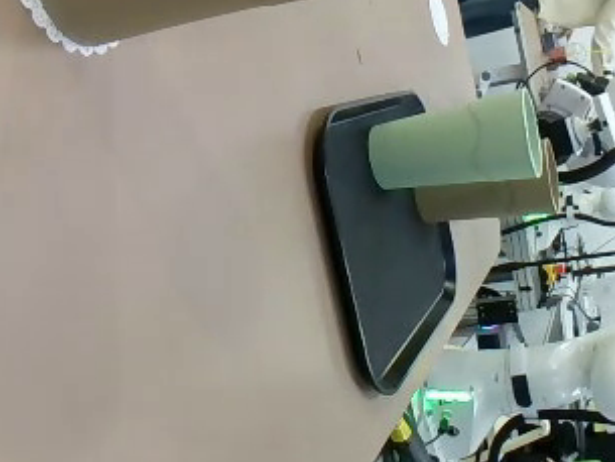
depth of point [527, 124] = 626 mm
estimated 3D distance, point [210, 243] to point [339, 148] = 214 mm
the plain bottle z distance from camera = no plain bottle in view
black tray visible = yes
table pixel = [23, 307]
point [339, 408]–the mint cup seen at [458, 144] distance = 263 mm
